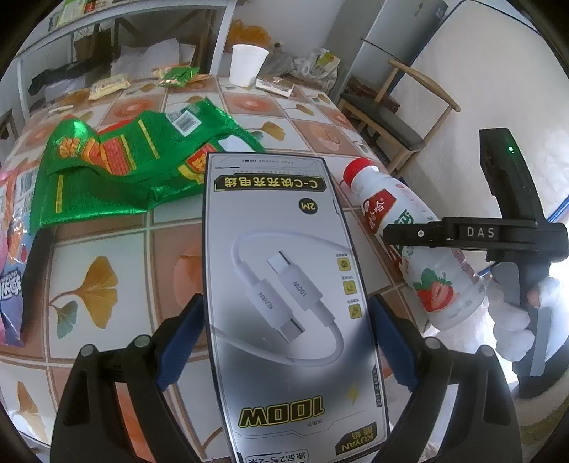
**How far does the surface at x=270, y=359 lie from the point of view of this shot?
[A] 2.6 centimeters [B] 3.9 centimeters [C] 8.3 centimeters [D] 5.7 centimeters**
C

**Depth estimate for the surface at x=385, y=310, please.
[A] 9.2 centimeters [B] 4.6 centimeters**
A

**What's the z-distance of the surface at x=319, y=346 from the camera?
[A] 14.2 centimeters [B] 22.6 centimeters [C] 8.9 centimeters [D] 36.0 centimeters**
C

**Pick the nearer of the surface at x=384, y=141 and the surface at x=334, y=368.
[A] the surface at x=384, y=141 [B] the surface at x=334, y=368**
B

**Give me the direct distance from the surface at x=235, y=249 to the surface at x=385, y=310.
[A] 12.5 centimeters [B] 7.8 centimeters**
B

